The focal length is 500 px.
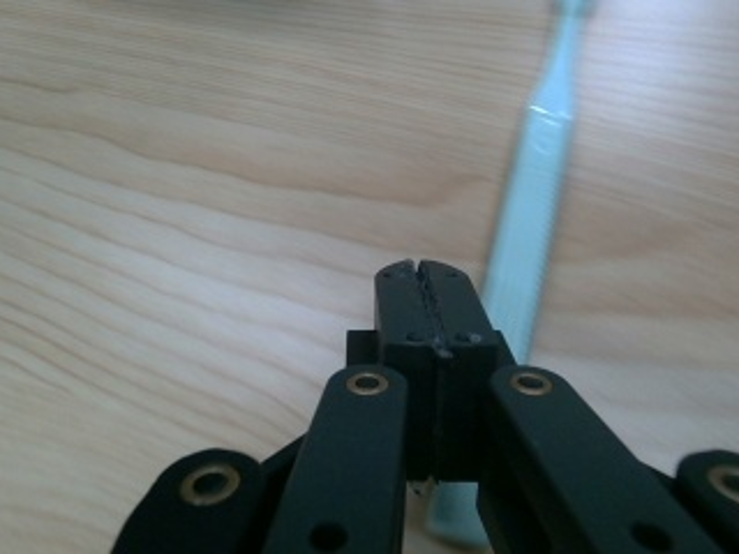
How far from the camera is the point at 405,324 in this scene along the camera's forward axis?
80 mm

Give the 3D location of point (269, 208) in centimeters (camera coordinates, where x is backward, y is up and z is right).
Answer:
(-13.3, 1.8, -2.6)

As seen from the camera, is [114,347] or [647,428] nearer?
[647,428]

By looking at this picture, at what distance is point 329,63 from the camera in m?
0.158

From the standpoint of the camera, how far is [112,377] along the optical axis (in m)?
0.115

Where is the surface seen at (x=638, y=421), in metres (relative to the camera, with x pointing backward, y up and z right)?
(-0.099, -0.029, 0.054)

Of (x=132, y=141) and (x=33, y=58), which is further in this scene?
(x=33, y=58)

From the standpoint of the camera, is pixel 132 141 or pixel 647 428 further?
pixel 132 141

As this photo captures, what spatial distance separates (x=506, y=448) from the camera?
0.215 feet

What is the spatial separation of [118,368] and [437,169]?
0.092 meters

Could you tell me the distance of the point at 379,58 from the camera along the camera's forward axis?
0.157 metres

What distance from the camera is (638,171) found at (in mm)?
127

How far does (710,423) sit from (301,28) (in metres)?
0.160

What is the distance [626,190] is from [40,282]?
15.1 cm

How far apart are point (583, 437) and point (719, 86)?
5.09 inches

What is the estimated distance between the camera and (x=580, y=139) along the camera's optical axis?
134mm

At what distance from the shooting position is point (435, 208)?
12.8 centimetres
